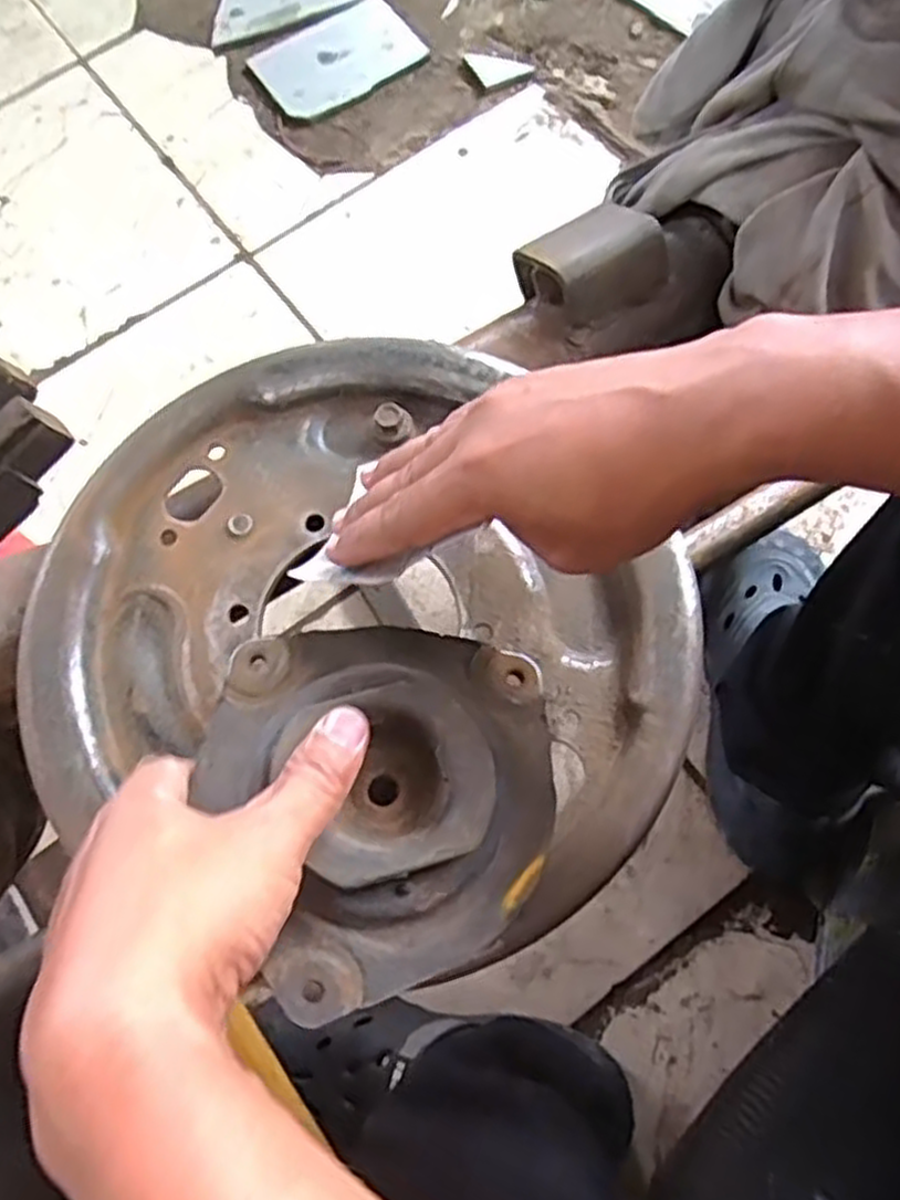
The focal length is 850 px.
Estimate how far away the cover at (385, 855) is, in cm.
31.8
